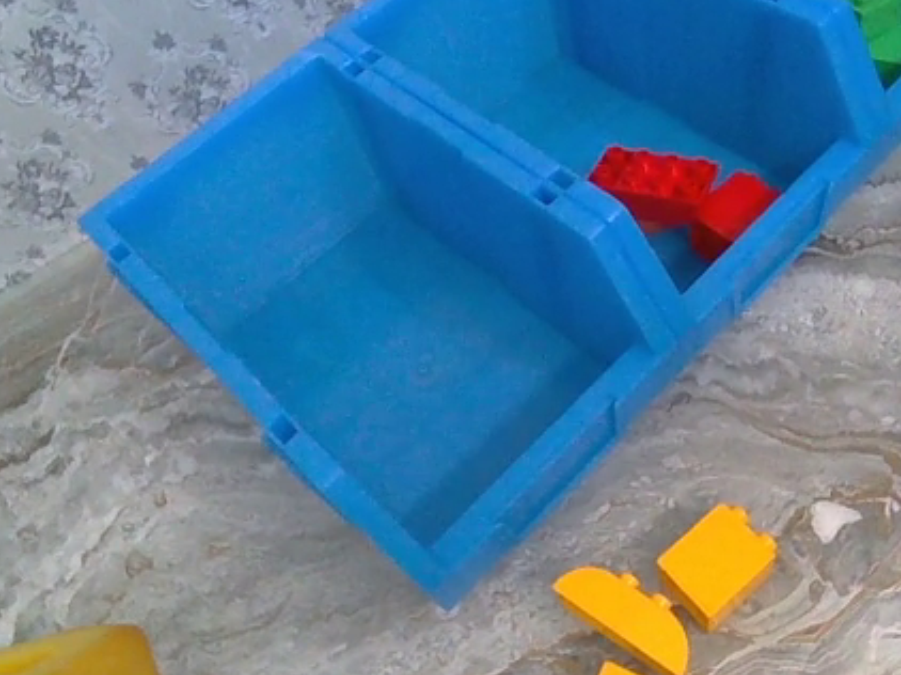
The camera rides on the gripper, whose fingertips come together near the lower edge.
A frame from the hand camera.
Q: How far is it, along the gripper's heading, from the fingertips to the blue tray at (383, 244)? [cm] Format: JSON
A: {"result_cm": 40.4}
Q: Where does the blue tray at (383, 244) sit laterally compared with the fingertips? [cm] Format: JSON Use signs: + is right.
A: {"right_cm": -10.9}
